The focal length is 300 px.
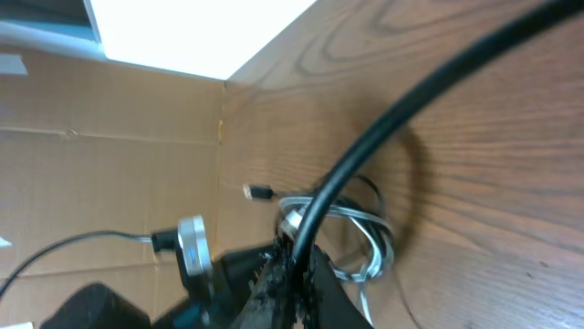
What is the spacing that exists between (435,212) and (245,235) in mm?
539

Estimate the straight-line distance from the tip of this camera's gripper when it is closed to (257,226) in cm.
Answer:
59.5

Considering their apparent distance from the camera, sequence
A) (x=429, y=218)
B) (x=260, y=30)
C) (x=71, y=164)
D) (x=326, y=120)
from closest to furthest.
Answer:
(x=429, y=218), (x=326, y=120), (x=260, y=30), (x=71, y=164)

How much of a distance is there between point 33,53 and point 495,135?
1051mm

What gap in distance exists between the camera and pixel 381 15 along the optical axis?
357 millimetres

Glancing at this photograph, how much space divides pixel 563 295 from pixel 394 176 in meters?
0.165

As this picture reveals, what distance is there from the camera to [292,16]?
55.9cm

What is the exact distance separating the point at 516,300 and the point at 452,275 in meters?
0.051

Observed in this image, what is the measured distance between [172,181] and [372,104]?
0.756 meters

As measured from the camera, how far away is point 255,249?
33.3 cm

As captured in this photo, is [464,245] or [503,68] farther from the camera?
[464,245]

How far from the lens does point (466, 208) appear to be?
0.256 m

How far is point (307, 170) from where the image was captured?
19.56 inches

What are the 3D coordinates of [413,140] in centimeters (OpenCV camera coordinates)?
(13.0, -2.4, 30.9)

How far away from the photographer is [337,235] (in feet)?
1.361

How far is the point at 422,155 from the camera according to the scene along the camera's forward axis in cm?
29.8

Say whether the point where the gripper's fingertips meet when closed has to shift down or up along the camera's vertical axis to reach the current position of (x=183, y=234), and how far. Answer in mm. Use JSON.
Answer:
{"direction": "down", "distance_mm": 32}

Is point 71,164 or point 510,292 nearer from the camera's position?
point 510,292

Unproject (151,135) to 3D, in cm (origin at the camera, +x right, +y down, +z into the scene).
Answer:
(-42.8, -8.5, 91.2)

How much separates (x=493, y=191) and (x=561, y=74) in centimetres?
9.4

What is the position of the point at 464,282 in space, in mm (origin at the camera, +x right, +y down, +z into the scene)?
(152, 103, 254)

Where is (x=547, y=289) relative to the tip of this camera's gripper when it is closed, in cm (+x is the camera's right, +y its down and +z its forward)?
(17.9, 5.3, 10.9)

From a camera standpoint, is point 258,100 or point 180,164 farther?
point 180,164

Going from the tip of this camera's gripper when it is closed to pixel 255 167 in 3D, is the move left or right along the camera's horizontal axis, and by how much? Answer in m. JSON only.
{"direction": "left", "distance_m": 0.079}

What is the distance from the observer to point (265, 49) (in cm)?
68.8

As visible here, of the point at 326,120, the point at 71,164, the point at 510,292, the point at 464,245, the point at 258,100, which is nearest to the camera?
the point at 510,292

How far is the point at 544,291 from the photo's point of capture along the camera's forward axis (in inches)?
8.08
